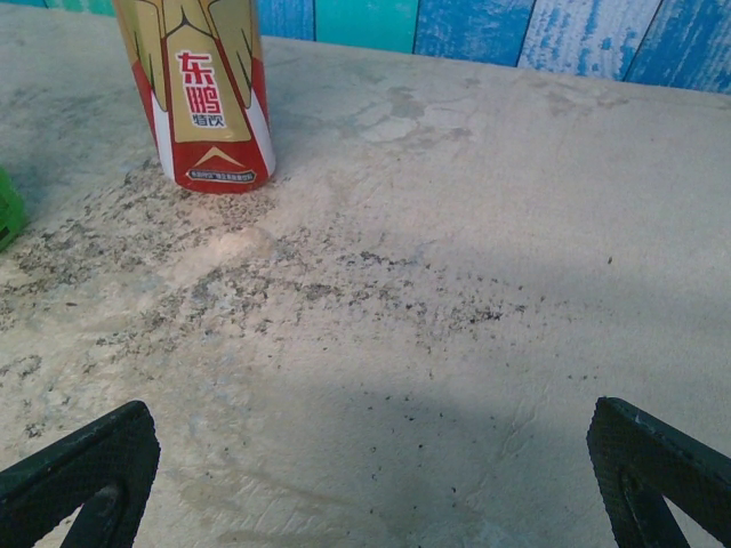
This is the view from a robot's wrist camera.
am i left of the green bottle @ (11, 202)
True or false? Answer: False.
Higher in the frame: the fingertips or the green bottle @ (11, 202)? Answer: The green bottle @ (11, 202).
